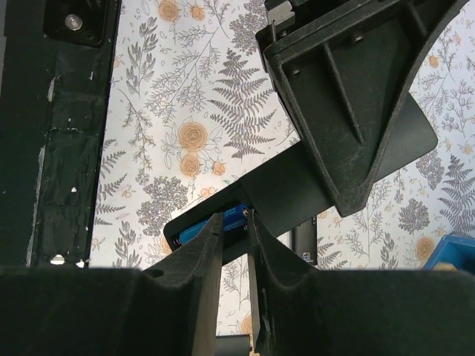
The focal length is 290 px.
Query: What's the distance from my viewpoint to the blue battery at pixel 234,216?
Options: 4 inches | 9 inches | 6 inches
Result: 6 inches
